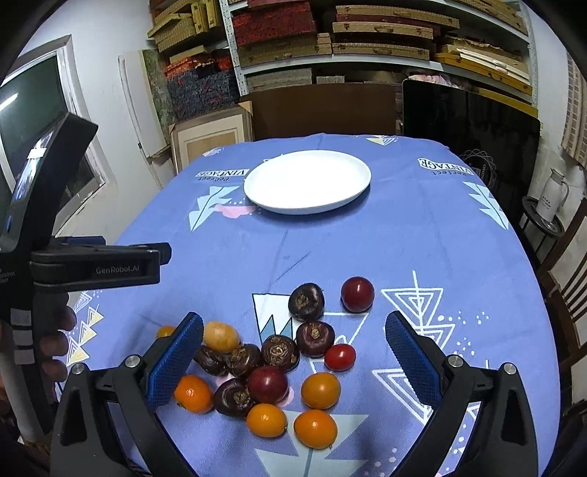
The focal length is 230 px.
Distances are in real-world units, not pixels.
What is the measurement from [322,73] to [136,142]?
1.230m

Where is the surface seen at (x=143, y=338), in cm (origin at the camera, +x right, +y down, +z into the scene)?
(-22.0, 12.8, 25.5)

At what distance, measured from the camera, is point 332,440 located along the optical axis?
14.2 centimetres

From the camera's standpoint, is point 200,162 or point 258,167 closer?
point 258,167

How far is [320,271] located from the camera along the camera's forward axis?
0.991 ft

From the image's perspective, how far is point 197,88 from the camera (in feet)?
3.748

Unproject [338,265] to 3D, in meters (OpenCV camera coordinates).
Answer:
(0.059, 0.021, 0.304)

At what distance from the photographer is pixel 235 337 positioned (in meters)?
0.225

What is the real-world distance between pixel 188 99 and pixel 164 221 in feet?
4.337

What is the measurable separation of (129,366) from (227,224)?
36.3 centimetres

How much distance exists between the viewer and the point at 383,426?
154 millimetres

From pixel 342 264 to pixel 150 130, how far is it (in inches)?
62.76

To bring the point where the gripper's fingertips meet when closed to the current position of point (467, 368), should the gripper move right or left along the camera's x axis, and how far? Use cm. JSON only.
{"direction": "right", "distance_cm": 6.3}

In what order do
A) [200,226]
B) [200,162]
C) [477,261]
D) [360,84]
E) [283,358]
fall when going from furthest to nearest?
[360,84] > [200,162] > [200,226] > [477,261] > [283,358]

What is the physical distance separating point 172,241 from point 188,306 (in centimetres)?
17.5

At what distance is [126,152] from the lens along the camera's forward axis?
103.3 centimetres

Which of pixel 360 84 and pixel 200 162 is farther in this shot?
pixel 360 84

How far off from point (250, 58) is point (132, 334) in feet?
4.520

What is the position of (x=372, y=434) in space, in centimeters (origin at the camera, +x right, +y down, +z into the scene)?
(7.3, 17.3, 15.0)

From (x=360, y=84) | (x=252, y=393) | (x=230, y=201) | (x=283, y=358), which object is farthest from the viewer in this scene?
(x=360, y=84)

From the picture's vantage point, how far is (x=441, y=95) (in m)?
0.750

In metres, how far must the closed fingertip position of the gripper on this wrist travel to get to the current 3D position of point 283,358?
0.107

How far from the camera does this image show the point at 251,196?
0.399 m

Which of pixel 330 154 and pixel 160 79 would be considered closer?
pixel 330 154

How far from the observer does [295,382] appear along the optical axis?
0.205m

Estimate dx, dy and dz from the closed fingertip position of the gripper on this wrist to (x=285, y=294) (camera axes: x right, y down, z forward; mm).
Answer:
(-14, 20, 156)

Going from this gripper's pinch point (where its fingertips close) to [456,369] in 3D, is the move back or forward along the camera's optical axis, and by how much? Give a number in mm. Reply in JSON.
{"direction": "back", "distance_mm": 71}
